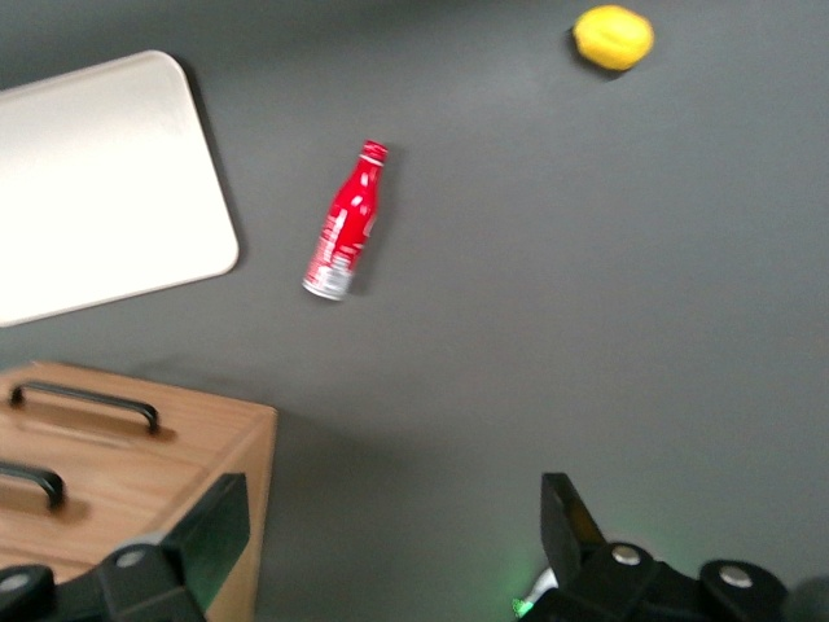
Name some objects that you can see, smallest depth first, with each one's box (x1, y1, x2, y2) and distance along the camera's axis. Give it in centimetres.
1. wooden drawer box: [0, 363, 276, 622]; 46.7 cm
2. yellow lemon: [573, 5, 654, 71]; 50.8 cm
3. red bottle: [303, 140, 387, 301]; 57.2 cm
4. white tray: [0, 52, 238, 327]; 61.2 cm

